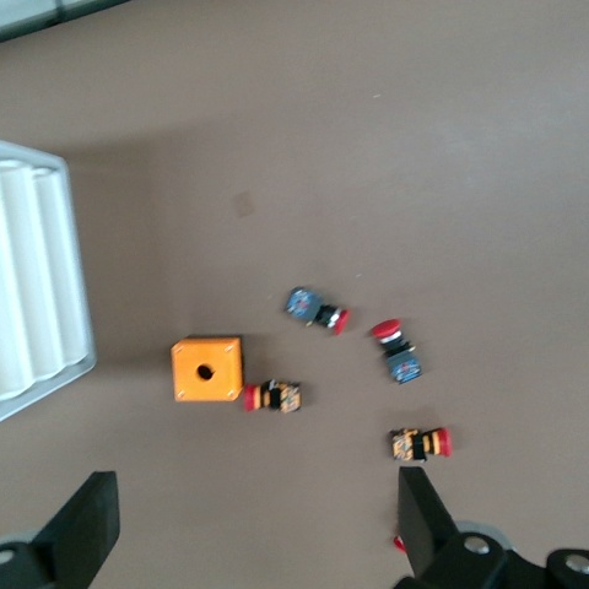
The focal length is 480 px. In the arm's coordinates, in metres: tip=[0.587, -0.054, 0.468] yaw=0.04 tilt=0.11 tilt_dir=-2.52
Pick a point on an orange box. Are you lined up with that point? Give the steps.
Orange box: pixel (206, 369)
Going straight down, the gripper lands at: (314, 296)
Gap right in the image ≈ -0.136 m
Gap up in the image ≈ -0.089 m
Image right, in the arm's axes = (cos(yaw), sin(yaw)) = (cos(0.04), sin(0.04)) = (0.999, 0.040)
Image up, in the arm's axes = (-sin(yaw), cos(yaw)) = (-0.040, 0.999)
Move = gap right × image right + gap up × image up = -0.136 × (0.999, 0.040) + (-0.089) × (-0.040, 0.999) = (-0.132, -0.094) m
New position = tip + move = (0.587, -0.054) + (-0.132, -0.094) = (0.455, -0.148) m
Length of the move = √((-0.132)² + (-0.094)²) = 0.162 m
Lined up (within 0.02 m)? 0.162 ≥ 0.02, so no
